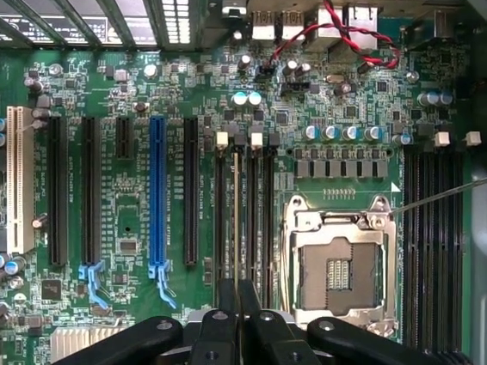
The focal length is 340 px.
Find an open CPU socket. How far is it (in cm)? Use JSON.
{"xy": [341, 267], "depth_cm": 21.8}
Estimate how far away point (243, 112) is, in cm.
21.6
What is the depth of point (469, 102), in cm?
22.4
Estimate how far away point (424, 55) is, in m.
0.222
